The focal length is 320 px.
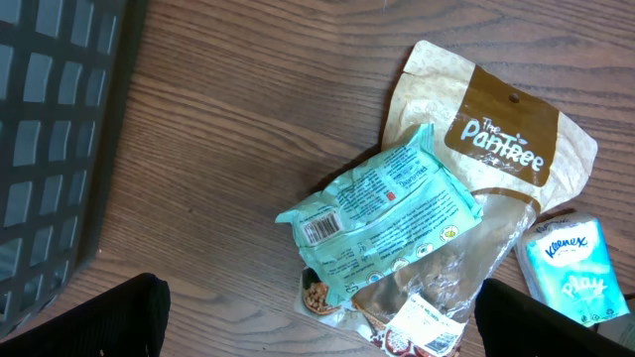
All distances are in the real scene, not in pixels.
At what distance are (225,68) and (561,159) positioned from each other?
252 mm

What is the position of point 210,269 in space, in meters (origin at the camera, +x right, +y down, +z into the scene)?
(-0.096, 0.079, 0.285)

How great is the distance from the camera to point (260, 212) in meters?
0.272

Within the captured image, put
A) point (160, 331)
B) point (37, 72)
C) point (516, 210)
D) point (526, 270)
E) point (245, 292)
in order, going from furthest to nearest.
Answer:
point (245, 292), point (526, 270), point (516, 210), point (37, 72), point (160, 331)

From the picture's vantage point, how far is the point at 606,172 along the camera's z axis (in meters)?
0.238

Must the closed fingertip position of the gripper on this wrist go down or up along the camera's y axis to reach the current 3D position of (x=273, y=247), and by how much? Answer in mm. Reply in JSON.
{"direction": "down", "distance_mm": 24}

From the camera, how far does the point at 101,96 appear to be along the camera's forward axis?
226mm

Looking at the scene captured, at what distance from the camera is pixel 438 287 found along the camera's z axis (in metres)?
0.220

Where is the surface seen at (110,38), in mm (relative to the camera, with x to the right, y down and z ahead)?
(-141, -96, 216)

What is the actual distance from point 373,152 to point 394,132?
1.20 inches

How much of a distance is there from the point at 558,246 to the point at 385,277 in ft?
0.398

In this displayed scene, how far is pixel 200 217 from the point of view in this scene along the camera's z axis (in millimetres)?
279

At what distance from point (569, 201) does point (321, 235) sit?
191 millimetres

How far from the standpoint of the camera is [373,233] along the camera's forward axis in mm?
220

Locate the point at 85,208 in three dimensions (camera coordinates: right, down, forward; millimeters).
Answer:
(-183, 23, 251)

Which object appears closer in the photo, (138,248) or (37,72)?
(37,72)

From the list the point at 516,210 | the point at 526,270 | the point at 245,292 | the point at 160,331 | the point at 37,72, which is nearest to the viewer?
the point at 160,331

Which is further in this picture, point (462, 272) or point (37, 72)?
point (462, 272)

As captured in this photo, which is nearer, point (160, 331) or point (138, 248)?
point (160, 331)

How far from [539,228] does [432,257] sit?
83 mm

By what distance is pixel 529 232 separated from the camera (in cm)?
23.1

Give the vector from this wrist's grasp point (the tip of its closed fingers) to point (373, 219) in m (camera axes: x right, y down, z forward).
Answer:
(0.038, -0.007, 0.125)

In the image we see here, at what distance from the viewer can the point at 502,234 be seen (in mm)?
210

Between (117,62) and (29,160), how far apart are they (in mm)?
96

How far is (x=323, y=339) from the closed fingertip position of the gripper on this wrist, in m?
0.216

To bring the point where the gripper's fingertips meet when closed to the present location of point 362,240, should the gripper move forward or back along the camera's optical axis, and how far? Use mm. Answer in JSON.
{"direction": "forward", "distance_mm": 128}

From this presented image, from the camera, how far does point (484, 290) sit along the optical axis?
9.2 cm
